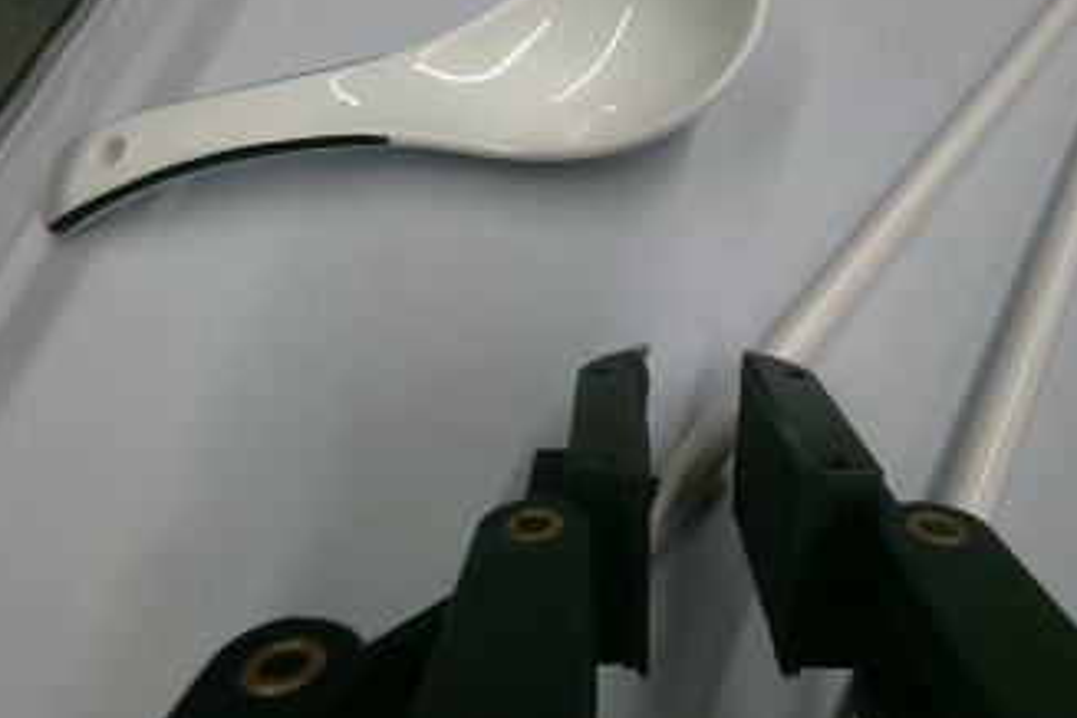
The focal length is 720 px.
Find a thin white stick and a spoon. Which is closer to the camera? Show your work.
Thin white stick: pixel (693, 462), depth ≈ 9.7 cm
Spoon: pixel (587, 67), depth ≈ 13.6 cm
Depths: 9.7 < 13.6
Answer: thin white stick
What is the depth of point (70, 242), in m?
0.133
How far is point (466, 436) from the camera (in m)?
0.118
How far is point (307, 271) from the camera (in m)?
0.129
